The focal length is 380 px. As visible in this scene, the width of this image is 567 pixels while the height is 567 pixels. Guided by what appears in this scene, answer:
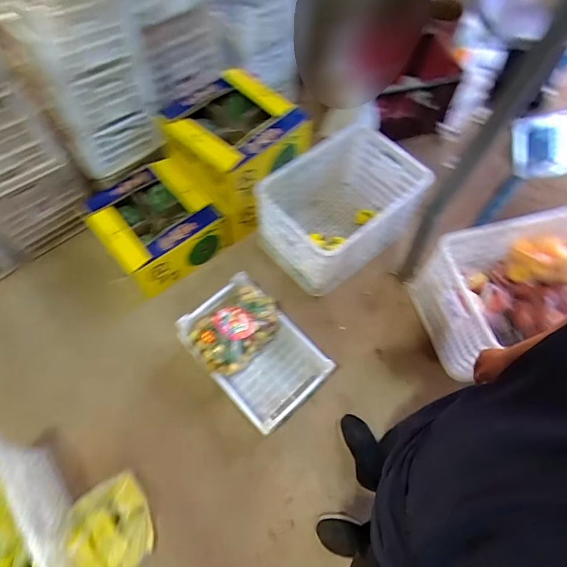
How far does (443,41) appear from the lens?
165.8 centimetres

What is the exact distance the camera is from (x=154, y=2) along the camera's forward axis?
128.2 centimetres

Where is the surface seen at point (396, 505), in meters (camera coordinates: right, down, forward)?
(0.137, 0.269, 0.462)

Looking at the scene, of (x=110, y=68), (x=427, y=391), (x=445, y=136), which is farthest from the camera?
(x=445, y=136)

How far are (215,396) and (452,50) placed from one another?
72.29 inches

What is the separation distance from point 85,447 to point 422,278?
1317 mm

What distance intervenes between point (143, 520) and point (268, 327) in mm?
690

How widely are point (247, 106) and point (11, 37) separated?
715 mm

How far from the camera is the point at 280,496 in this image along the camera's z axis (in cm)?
124.8

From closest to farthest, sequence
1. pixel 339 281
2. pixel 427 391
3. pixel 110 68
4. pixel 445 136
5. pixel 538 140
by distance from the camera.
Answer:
1. pixel 538 140
2. pixel 110 68
3. pixel 427 391
4. pixel 339 281
5. pixel 445 136

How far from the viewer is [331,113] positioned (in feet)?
6.08

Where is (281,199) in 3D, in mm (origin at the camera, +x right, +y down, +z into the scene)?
(-8, -336, 1517)

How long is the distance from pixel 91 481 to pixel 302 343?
0.81m

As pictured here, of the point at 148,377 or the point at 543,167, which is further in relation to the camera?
the point at 148,377

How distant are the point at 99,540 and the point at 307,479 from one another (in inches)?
24.80

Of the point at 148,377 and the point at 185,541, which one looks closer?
the point at 185,541

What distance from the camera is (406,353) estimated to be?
146.3 centimetres

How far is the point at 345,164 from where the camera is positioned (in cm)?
169.4

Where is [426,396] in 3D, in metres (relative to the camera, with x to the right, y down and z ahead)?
(0.525, 0.415, 1.395)

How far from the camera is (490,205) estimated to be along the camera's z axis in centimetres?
137.3

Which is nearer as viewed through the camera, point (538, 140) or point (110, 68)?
point (538, 140)

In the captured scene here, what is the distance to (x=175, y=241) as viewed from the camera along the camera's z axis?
138.3cm

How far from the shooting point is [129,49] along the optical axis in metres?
1.25
